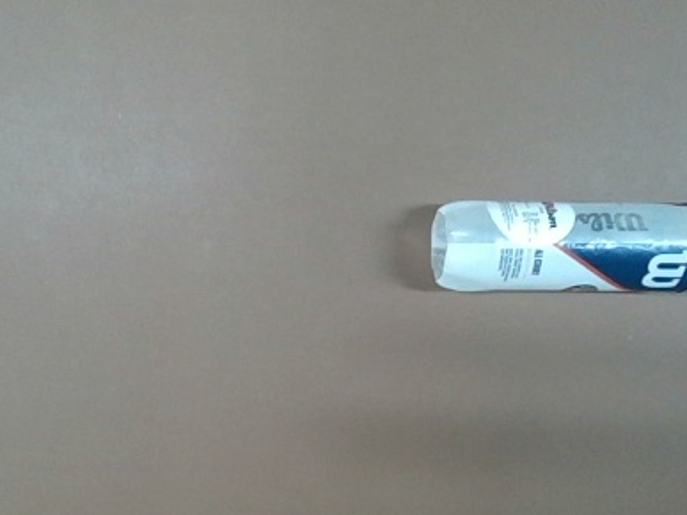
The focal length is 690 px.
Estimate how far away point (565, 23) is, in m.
0.596
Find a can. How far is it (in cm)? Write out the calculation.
Pixel: (487, 244)
Edges: (574, 289), (575, 202)
Span in the image = √((575 - 574)² + (289 - 202)²) = 87 px
Physical span ≈ 7.1 cm
Depth = focal length · physical span / span in the image = 690 · 7.1 / 87 = 56.3 cm
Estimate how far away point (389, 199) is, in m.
0.616
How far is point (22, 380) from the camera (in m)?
0.642
